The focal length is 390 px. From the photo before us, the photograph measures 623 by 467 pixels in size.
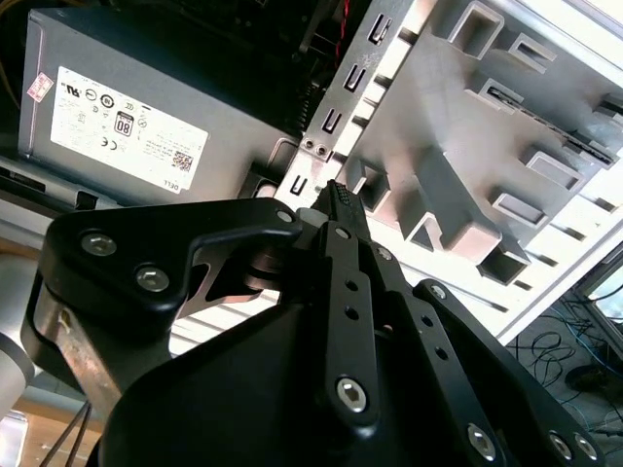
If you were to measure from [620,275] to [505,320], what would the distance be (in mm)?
1116

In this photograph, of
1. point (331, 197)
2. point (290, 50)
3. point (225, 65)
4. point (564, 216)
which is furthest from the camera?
point (564, 216)

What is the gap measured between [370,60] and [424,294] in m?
0.106

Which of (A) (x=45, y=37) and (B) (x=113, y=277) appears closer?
(B) (x=113, y=277)

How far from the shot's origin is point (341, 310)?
3.33 inches

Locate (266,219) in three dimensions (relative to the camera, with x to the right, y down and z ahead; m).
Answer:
(-0.013, -0.003, 0.111)

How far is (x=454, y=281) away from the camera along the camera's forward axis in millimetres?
445

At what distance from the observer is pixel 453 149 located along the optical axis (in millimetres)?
356

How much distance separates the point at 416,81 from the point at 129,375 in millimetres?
326

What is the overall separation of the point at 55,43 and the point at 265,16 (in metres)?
0.161

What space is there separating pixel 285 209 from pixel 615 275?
1.548m

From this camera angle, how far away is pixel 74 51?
7.20 inches

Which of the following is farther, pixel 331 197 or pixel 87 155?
pixel 87 155

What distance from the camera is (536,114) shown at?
0.336m

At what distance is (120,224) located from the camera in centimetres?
8.5

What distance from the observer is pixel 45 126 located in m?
0.203

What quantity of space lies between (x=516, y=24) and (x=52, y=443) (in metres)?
1.135

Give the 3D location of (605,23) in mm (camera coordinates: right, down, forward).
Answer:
(233, -163, 302)

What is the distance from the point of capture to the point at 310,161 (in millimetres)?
194

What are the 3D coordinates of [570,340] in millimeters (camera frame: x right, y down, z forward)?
(1108, 467, 1623)

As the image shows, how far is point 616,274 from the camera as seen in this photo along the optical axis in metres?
1.268

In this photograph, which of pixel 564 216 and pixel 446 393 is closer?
pixel 446 393

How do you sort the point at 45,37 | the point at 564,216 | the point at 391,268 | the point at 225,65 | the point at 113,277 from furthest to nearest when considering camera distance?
1. the point at 564,216
2. the point at 225,65
3. the point at 45,37
4. the point at 391,268
5. the point at 113,277
